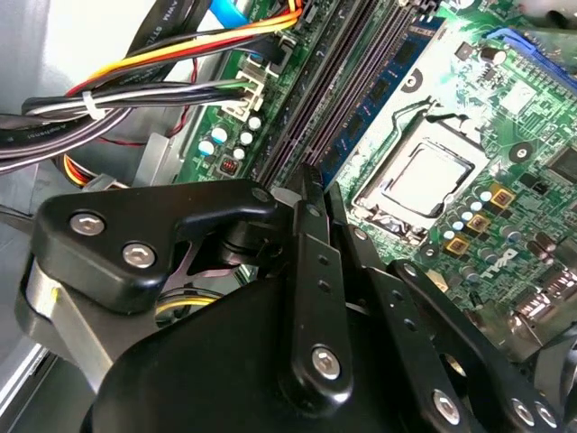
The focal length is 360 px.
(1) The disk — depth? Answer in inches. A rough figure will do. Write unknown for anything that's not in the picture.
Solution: unknown
(2) Tell me the distance between the camera and the green board at (505,126). Answer in inches. A rough figure will do. Write unknown for anything that's not in the picture.
Solution: 7
(3) Locate a silver processor with one point. Write unknown for anything that's not in the picture.
Solution: (424,180)
(4) Do you see a long blue memory stick anywhere?
Solution: yes
